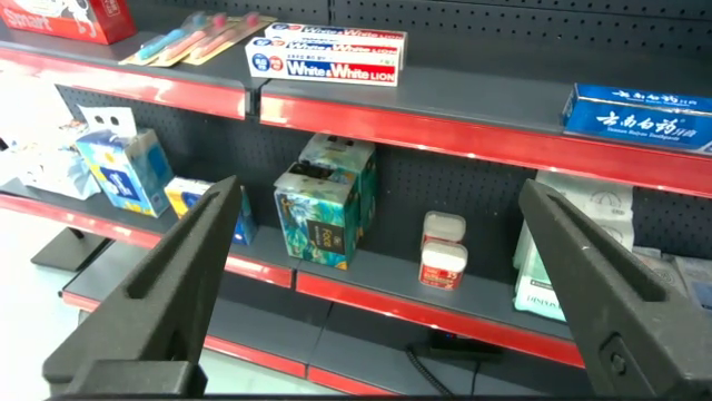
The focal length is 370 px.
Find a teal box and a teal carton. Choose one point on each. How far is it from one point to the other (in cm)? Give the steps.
Teal box: at (315, 193), depth ≈ 62.6 cm
Teal carton: at (119, 148), depth ≈ 70.7 cm
Gap in the image plane ≈ 39.9 cm
Depth gap = 70.7 − 62.6 = 8.1 cm
Total distance = √(gap in the image plane² + depth gap²) = √(39.9² + 8.1²) = 40.7 cm
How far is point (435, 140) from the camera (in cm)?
43.6
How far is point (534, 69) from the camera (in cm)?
53.3
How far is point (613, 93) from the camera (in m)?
0.387
